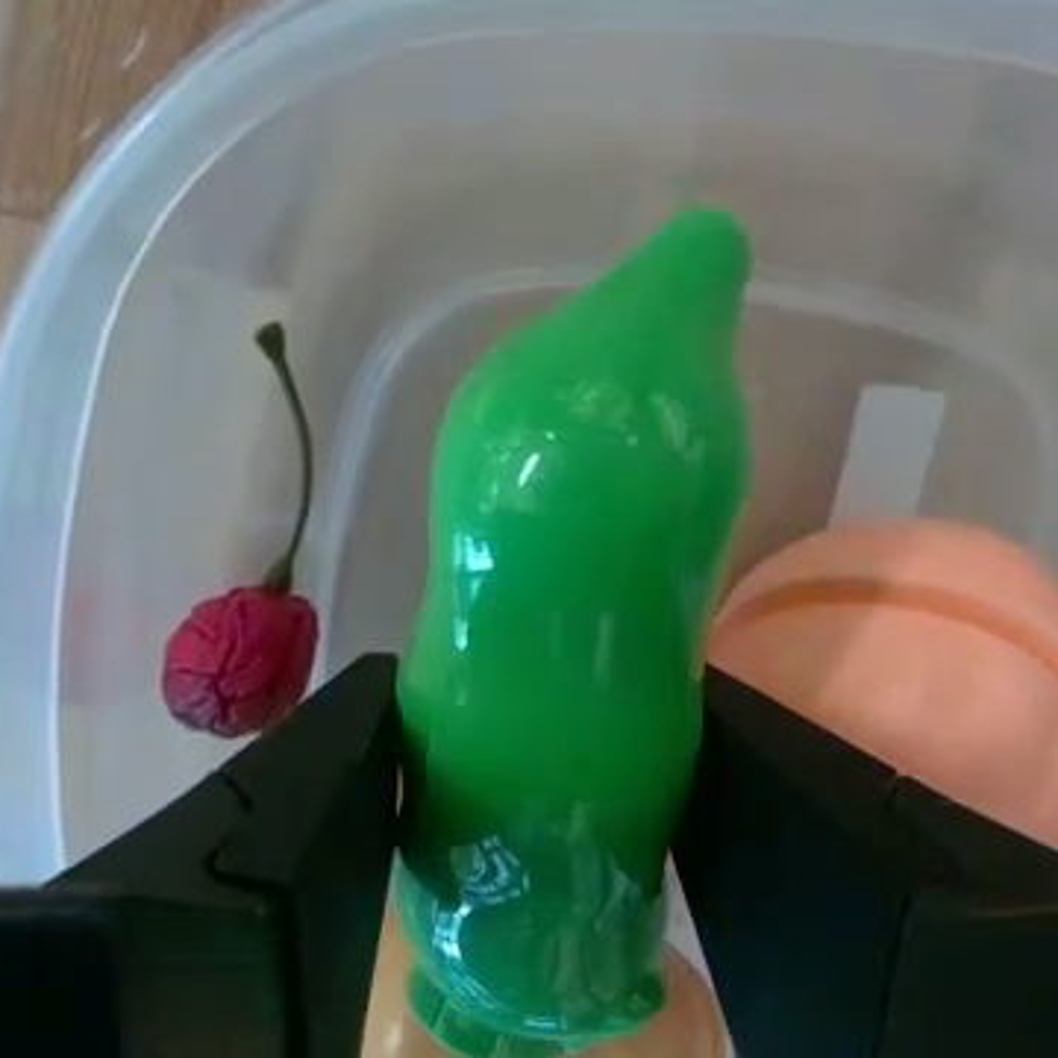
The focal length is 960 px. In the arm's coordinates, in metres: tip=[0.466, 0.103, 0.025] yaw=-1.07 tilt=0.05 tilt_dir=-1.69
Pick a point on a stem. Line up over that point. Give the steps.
Stem: at (301, 474)
Where the gripper would land: (545, 705)
Offset right in the image ≈ -0.030 m
Offset up in the image ≈ 0.019 m
Image right, in the arm's axes = (cos(yaw), sin(yaw)) = (cos(-1.07), sin(-1.07)) = (0.480, -0.877)
Image up, in the arm's axes = (-sin(yaw), cos(yaw)) = (0.877, 0.480)
Move = offset right × image right + offset up × image up = -0.030 × (0.480, -0.877) + 0.019 × (0.877, 0.480) = (0.002, 0.035) m
Goal = tip + move = (0.466, 0.103) + (0.002, 0.035) = (0.468, 0.138) m
Distance to move = √(0.002² + 0.035²) = 0.035 m
Lined up before the move (within 0.02 m)? 0.035 ≥ 0.02, so no
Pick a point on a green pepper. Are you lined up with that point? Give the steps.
Green pepper: at (583, 559)
Where the gripper would land: (545, 705)
Offset right in the image ≈ -0.001 m
Offset up in the image ≈ 0.028 m
Image right, in the arm's axes = (cos(yaw), sin(yaw)) = (cos(-1.07), sin(-1.07)) = (0.480, -0.877)
Image up, in the arm's axes = (-sin(yaw), cos(yaw)) = (0.877, 0.480)
Move = offset right × image right + offset up × image up = -0.001 × (0.480, -0.877) + 0.028 × (0.877, 0.480) = (0.024, 0.014) m
Goal = tip + move = (0.466, 0.103) + (0.024, 0.014) = (0.490, 0.117) m
Distance to move = √(0.024² + 0.014²) = 0.028 m
Lined up (within 0.02 m)? 0.028 ≥ 0.02, so no
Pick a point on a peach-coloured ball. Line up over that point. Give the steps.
Peach-coloured ball: at (947, 692)
Where the gripper would land: (545, 705)
Offset right in the image ≈ 0.041 m
Offset up in the image ≈ 0.006 m
Image right, in the arm's axes = (cos(yaw), sin(yaw)) = (cos(-1.07), sin(-1.07)) = (0.480, -0.877)
Image up, in the arm's axes = (-sin(yaw), cos(yaw)) = (0.877, 0.480)
Move = offset right × image right + offset up × image up = 0.041 × (0.480, -0.877) + 0.006 × (0.877, 0.480) = (0.025, -0.033) m
Goal = tip + move = (0.466, 0.103) + (0.025, -0.033) = (0.491, 0.070) m
Distance to move = √(0.025² + (-0.033)²) = 0.041 m
Lined up before the move (within 0.02 m)? 0.041 ≥ 0.02, so no
